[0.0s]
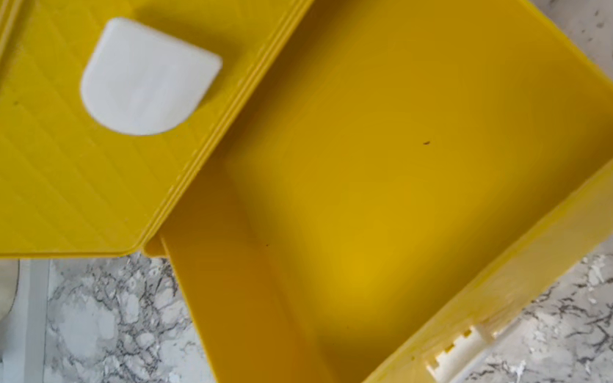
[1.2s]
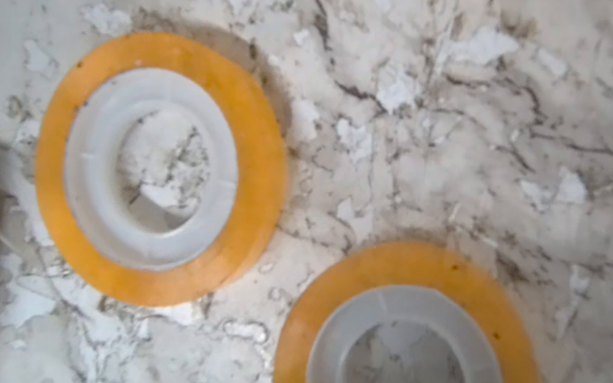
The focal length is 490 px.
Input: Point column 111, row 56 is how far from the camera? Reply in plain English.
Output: It's about 11.2 cm away.
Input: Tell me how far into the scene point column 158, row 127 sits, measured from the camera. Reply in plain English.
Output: Approximately 11.8 cm.
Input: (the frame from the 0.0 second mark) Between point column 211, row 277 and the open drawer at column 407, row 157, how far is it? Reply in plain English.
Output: Best guess: 10.9 cm.
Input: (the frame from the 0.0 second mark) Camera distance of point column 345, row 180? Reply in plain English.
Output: Roughly 24.8 cm.
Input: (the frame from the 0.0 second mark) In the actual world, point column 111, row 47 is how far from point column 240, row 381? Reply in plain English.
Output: roughly 13.5 cm
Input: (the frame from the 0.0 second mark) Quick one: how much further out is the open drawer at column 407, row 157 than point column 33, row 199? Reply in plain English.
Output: 2.9 cm more distance.
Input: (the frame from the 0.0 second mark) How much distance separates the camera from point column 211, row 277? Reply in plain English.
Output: Roughly 24.9 cm from the viewpoint.
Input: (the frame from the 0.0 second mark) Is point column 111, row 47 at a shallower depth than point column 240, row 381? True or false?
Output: true
